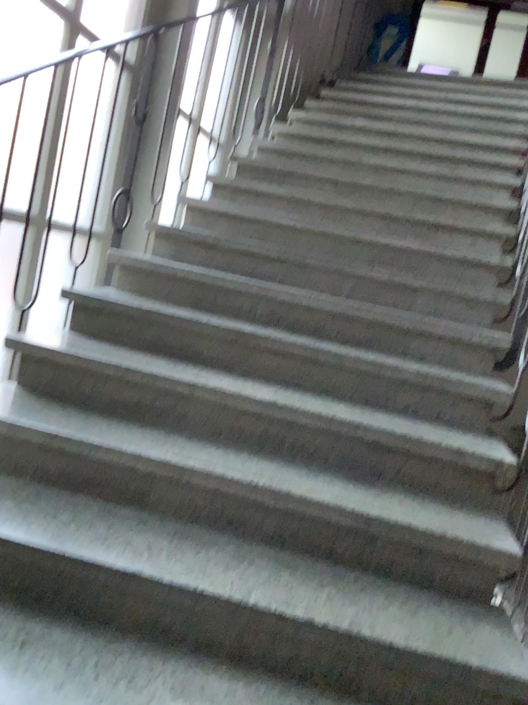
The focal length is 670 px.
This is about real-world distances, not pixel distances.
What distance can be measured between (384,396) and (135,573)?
3.62 feet

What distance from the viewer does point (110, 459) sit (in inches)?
70.2

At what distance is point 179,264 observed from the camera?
2812mm

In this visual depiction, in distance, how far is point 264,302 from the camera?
267 cm

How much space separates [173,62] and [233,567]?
7.77ft

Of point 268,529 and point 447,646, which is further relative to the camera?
point 268,529

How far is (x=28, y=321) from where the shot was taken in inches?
96.4

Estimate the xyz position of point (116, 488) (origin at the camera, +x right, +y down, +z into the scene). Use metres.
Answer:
(-0.40, 0.37, 1.81)

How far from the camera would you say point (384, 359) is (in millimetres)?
2382

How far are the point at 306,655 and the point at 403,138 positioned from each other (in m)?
3.66

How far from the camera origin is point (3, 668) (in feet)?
4.34

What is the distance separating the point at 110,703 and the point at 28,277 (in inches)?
59.6

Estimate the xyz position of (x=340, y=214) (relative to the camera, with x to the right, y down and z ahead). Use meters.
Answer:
(0.39, -0.71, 3.43)

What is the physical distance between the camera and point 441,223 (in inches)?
133

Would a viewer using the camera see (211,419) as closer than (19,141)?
Yes

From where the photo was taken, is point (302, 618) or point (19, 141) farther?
point (19, 141)

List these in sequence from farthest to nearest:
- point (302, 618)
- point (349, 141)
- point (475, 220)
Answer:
point (349, 141)
point (475, 220)
point (302, 618)

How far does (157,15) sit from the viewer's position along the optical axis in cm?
345

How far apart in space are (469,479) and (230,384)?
0.78 metres

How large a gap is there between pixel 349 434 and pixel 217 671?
0.80m

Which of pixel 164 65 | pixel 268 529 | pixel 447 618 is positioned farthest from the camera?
pixel 164 65

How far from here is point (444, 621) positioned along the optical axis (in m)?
1.57

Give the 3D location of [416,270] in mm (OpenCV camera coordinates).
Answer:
(675, -362, 2965)
